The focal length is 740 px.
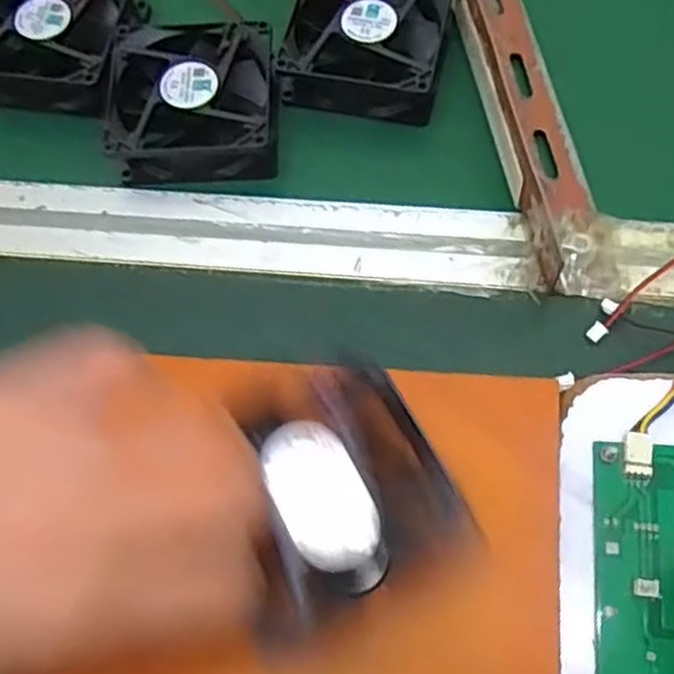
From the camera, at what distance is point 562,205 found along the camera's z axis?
364mm

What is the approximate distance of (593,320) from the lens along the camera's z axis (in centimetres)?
33.4

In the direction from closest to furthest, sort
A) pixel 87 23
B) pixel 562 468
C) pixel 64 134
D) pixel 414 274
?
1. pixel 562 468
2. pixel 414 274
3. pixel 87 23
4. pixel 64 134

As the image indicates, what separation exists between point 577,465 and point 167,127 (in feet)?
0.830

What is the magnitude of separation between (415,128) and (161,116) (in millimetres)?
131

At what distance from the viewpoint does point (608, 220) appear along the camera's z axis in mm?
356

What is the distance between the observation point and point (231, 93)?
392 mm

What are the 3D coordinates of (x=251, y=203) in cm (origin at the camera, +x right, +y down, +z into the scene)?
(-4.1, -6.5, 38.0)

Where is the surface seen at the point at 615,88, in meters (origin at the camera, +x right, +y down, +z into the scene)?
(0.202, -0.178, 0.535)

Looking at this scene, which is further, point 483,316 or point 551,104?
point 551,104

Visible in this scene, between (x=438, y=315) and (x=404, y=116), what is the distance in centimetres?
11.3

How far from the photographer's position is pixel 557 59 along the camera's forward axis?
53.9 cm

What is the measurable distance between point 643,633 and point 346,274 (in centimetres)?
20.5

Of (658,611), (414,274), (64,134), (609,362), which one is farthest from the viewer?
(64,134)

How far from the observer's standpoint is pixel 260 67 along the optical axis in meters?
0.399

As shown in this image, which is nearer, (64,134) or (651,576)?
(651,576)

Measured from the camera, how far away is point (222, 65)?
15.45 inches

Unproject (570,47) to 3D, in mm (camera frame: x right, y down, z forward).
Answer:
(168, -205, 535)

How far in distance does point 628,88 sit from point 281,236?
1.023ft

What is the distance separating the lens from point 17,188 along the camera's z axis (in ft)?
1.298

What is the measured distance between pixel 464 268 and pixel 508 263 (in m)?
0.022

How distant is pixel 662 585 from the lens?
0.268 meters

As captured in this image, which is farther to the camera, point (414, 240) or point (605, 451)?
point (414, 240)
